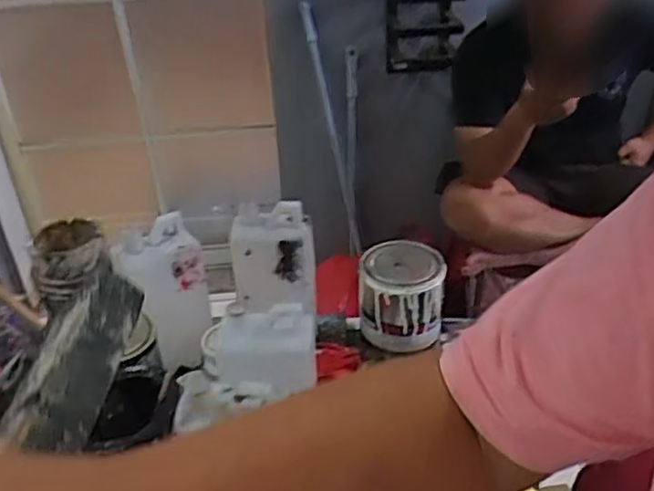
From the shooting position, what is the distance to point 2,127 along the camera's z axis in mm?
2471

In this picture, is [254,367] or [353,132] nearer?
[254,367]

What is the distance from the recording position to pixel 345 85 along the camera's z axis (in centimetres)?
192.4

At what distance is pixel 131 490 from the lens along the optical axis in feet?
0.94

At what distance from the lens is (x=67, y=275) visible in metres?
0.81

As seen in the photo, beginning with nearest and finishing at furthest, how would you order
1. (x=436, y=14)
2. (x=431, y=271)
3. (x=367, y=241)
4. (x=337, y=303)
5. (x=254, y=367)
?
(x=254, y=367) → (x=431, y=271) → (x=337, y=303) → (x=436, y=14) → (x=367, y=241)

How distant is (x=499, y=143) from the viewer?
154.2 cm

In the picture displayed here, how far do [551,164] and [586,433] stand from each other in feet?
4.80

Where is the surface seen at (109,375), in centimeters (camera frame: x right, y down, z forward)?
(-12.7, 7.6, 39.5)

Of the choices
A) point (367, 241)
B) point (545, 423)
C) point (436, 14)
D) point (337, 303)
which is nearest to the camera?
point (545, 423)

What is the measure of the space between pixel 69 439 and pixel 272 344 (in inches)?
13.00

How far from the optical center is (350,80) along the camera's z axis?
192.3cm

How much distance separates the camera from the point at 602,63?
1.55 meters

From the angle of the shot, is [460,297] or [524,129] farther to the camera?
[460,297]

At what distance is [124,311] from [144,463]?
0.15m

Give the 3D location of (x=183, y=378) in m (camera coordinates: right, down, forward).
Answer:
(-0.157, 0.146, 0.743)

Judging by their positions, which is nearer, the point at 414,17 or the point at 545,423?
the point at 545,423

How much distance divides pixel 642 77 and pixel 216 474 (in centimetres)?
209.7

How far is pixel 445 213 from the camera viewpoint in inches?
62.25

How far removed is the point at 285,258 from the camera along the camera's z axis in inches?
32.92

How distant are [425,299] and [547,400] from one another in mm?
509

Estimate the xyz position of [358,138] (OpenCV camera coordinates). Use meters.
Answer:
(0.100, -0.336, 2.125)

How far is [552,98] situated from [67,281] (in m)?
1.11
